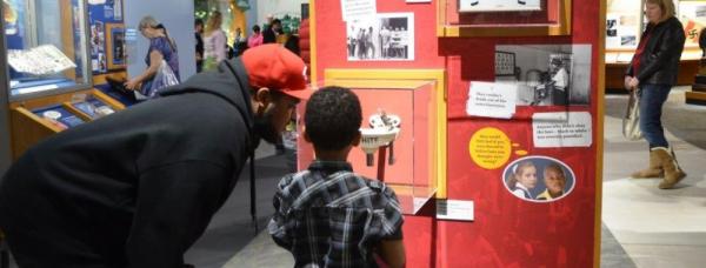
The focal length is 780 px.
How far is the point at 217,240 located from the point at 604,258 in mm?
2295

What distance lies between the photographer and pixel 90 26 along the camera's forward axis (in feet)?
18.7

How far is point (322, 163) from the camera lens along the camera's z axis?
203 cm

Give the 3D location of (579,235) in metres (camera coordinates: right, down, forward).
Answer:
(0.85, 0.38, 2.92)

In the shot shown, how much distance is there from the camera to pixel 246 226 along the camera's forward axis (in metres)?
5.17

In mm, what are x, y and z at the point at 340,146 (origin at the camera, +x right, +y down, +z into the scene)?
(-32, 32, 2018)

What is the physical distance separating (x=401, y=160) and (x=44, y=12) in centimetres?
347

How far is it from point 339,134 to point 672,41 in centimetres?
450

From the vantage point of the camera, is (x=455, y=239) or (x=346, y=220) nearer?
(x=346, y=220)

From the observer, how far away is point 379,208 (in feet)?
6.53

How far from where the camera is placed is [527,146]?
2.88 meters

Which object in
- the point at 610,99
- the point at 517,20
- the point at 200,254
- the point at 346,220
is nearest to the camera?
the point at 346,220

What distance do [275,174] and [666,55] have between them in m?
3.36

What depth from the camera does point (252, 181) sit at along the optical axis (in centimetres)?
407

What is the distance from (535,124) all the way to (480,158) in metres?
0.24

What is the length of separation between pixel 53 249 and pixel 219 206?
0.38 metres

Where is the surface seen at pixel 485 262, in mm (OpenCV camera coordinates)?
(513, 500, 3027)

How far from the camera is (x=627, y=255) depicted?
14.4 ft

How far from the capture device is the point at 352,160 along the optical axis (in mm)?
2873

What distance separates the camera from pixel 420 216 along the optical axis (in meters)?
3.07

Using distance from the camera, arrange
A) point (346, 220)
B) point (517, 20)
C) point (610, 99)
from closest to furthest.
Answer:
point (346, 220)
point (517, 20)
point (610, 99)

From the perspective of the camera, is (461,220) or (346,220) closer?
(346,220)

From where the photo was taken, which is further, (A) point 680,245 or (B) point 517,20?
(A) point 680,245
